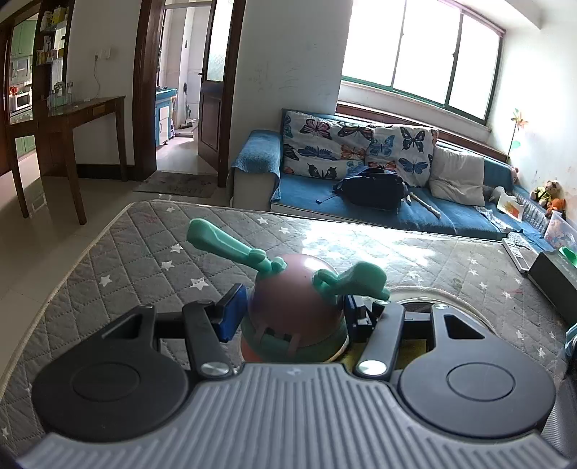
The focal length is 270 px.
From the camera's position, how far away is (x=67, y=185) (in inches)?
75.82

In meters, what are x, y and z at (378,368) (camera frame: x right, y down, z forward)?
(0.022, 0.037, 0.061)

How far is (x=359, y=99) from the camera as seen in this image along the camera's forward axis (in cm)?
240.6

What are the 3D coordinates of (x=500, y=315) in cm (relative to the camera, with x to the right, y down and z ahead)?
(41.9, 18.2, 40.5)

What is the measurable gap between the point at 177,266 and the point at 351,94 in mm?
2511

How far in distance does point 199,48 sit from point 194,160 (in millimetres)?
2163

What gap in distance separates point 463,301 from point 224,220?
525 millimetres

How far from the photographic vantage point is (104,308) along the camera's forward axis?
304 millimetres

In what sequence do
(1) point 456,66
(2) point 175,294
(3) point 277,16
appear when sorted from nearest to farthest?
1. (2) point 175,294
2. (3) point 277,16
3. (1) point 456,66

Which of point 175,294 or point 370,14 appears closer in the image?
point 175,294

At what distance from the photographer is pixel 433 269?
0.524 m

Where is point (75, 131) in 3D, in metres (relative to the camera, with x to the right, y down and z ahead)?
(-2.164, -0.936, 1.864)

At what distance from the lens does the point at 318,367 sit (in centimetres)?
6.1

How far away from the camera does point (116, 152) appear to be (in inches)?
80.04

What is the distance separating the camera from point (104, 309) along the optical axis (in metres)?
0.304

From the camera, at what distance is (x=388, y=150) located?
6.144 ft

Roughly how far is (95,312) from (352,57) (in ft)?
9.879

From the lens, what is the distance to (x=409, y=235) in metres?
0.637

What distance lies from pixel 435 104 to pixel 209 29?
2696 millimetres

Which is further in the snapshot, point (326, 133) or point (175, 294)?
point (326, 133)

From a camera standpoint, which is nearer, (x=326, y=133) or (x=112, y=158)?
(x=326, y=133)

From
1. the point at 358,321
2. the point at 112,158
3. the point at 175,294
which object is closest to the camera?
the point at 358,321

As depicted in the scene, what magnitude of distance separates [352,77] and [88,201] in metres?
2.829
